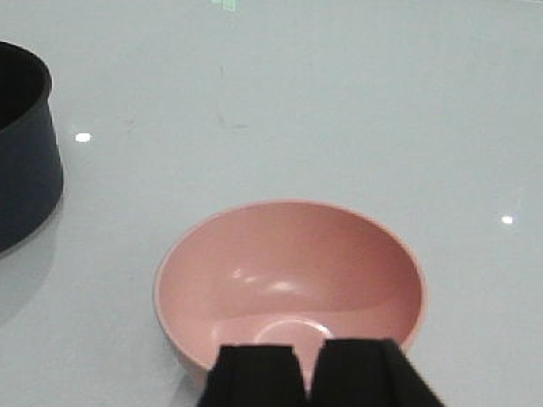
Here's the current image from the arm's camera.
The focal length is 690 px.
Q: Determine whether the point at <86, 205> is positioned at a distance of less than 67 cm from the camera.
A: yes
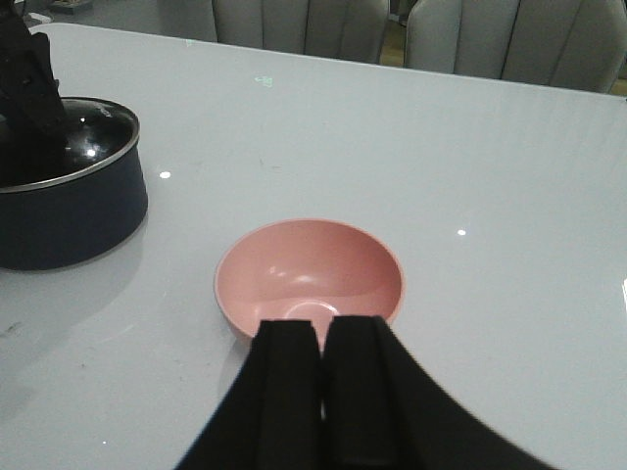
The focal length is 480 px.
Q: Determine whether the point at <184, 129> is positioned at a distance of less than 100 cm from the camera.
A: yes
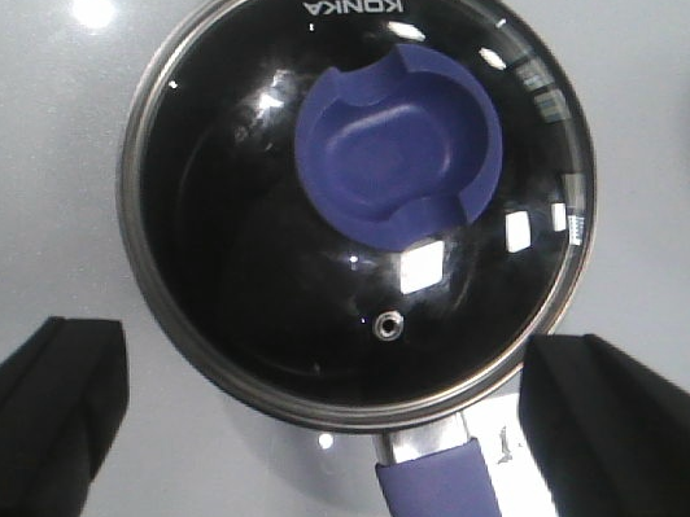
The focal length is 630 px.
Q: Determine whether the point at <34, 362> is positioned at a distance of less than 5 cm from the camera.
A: no
